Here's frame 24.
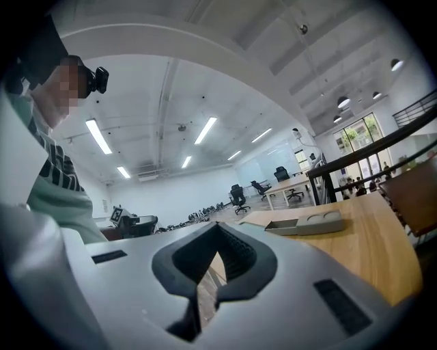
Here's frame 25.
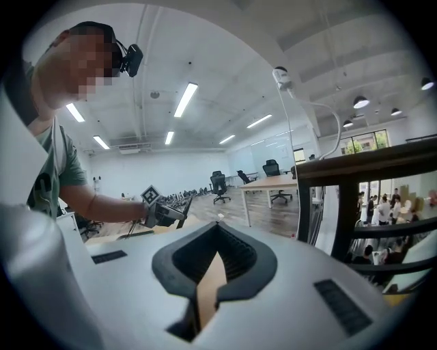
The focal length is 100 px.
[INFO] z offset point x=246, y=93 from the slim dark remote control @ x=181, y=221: 2.8 meters.
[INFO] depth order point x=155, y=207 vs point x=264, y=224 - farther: Point x=264, y=224.
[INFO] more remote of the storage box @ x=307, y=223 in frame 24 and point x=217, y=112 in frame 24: Point x=217, y=112 in frame 24.
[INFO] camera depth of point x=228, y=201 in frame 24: 6.6 meters.
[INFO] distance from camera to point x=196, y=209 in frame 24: 5.6 meters.
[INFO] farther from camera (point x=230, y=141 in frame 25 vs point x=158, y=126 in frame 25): Point x=230, y=141 in frame 25.
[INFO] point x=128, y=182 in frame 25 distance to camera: 4.0 meters.
